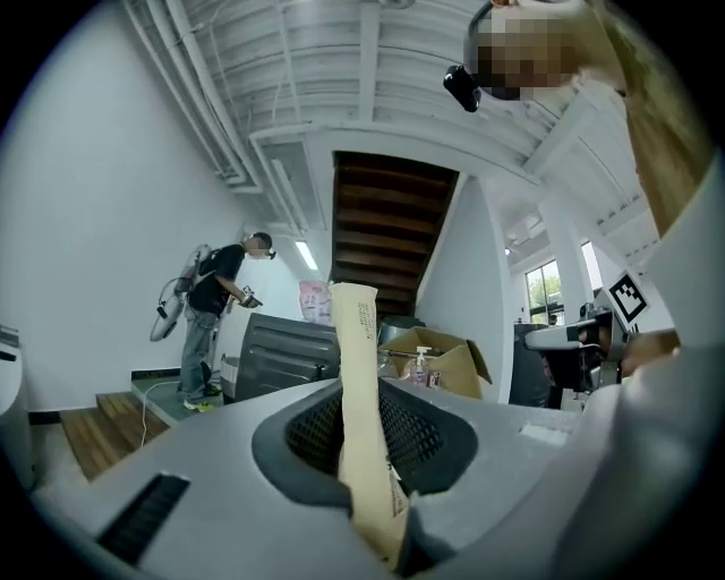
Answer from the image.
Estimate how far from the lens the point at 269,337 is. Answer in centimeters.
78.3 cm
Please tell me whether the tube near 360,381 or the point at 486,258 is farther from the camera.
the point at 486,258
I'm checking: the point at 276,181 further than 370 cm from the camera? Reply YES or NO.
NO
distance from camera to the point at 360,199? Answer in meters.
1.805 m
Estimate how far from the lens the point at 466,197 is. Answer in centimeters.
159.1 cm
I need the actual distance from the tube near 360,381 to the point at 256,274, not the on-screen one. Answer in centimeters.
310.1 cm
